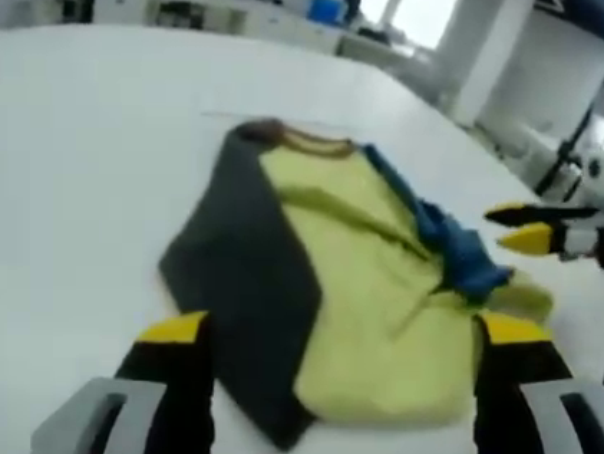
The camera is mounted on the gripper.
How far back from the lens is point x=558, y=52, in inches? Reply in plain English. Looking through the camera, point x=558, y=52 is about 110.7 in away.
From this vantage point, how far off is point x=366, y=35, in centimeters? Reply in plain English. From the lens, point x=366, y=35 is about 236.4 cm away.
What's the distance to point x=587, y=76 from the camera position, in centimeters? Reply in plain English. From the viewpoint of this photo, point x=587, y=76 is 251.2 cm away.
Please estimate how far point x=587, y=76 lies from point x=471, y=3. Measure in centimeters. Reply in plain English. The straight-line distance between point x=587, y=76 and point x=471, y=3 is 212.4 cm.
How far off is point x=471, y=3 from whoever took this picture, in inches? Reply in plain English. Point x=471, y=3 is at a depth of 120.0 in.
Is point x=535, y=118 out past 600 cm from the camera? nope
